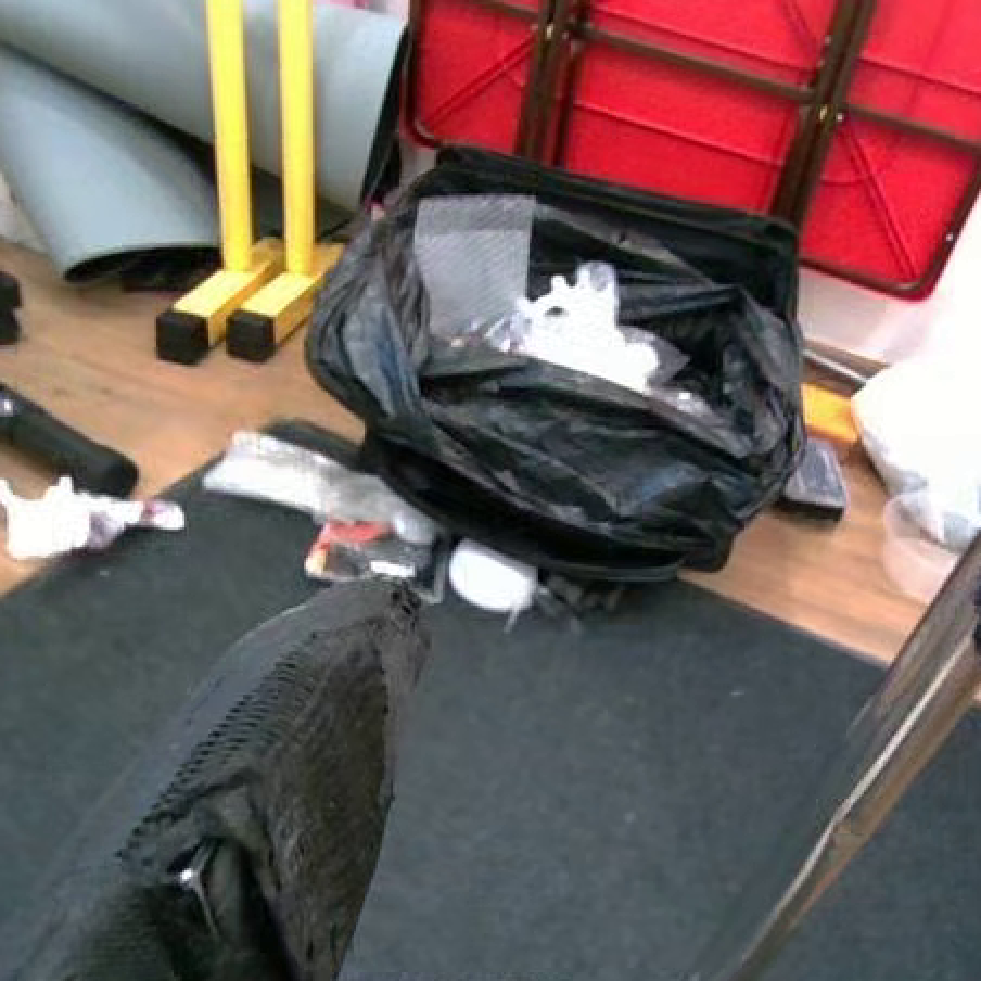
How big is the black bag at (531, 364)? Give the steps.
Real span ≈ 47.7 cm
Opposite edges: (315, 314), (801, 428)
Apparent span = √((801 − 315)² + (428 − 314)²) = 499 px
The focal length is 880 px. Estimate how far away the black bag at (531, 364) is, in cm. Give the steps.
Distance from the camera = focal length × real span / apparent span = 880 × 47.7 / 499 = 84.1 cm
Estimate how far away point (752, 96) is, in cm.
117.1
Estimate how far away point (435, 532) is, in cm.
91.1
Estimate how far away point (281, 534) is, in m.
0.898
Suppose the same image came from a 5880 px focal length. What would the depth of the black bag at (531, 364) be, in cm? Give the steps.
Distance from the camera = focal length × real span / apparent span = 5880 × 47.7 / 499 = 562.1 cm
